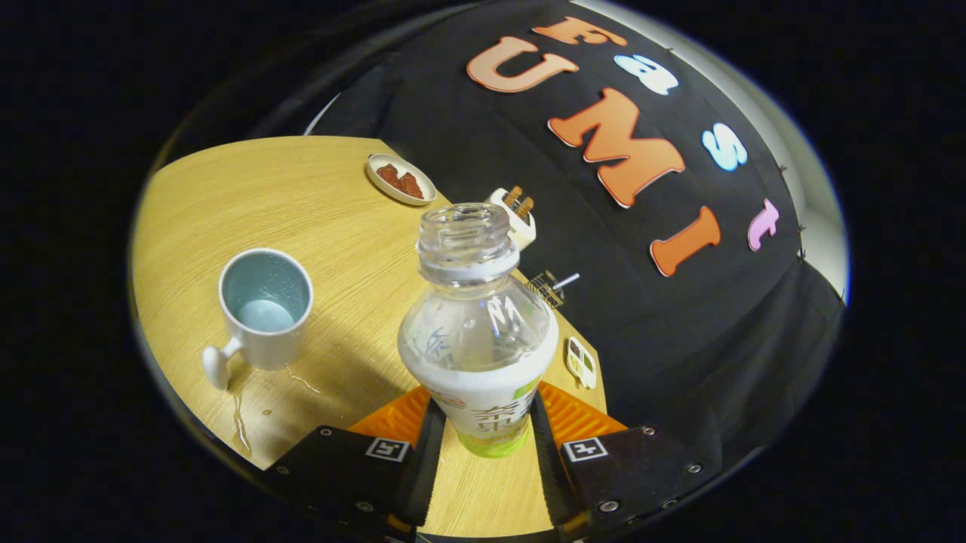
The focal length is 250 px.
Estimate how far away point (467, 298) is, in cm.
8.2
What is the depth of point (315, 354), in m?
0.191
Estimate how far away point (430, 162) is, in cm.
64.0
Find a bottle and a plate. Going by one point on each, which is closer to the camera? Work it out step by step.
Bottle: pixel (478, 332), depth: about 8.1 cm
Plate: pixel (401, 179), depth: about 55.0 cm
Depths: 8.1 < 55.0
Closer: bottle
